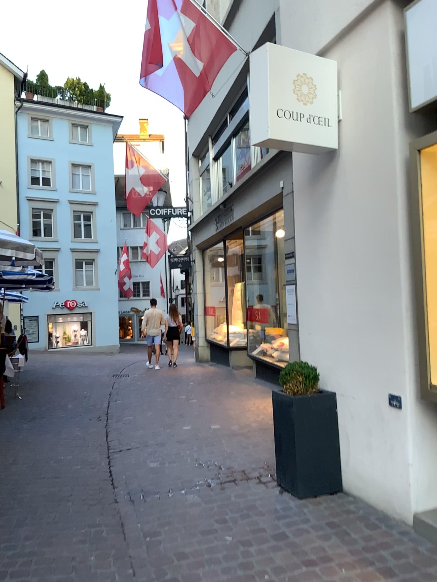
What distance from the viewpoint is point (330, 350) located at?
11.7ft

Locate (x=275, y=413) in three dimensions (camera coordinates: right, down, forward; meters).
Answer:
(0.42, 0.93, 3.50)

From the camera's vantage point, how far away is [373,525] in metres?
2.93

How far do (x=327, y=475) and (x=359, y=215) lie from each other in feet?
6.00

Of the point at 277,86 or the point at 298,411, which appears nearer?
the point at 277,86

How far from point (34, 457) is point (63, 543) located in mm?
1743

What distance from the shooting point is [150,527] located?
3.06 meters

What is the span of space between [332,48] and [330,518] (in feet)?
10.4

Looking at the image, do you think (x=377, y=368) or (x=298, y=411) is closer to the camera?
(x=377, y=368)

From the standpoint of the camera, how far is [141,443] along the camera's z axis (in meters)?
4.78

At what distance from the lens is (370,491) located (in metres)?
3.16

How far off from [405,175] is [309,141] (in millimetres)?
694

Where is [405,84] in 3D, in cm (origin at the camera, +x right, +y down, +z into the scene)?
(110, -117, 284)

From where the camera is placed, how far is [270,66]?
3.12m

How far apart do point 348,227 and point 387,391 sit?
111 cm

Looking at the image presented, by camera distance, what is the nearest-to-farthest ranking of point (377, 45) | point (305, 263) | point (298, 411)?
point (377, 45) → point (298, 411) → point (305, 263)

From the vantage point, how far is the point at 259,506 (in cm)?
331

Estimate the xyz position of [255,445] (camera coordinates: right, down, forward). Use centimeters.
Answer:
(35, 150, 452)

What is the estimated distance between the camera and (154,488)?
3.79 meters

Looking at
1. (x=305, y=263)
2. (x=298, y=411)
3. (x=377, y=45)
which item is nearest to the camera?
(x=377, y=45)

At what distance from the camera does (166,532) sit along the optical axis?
9.77 feet

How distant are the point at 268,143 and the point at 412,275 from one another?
1231 millimetres

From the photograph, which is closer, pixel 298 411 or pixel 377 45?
pixel 377 45
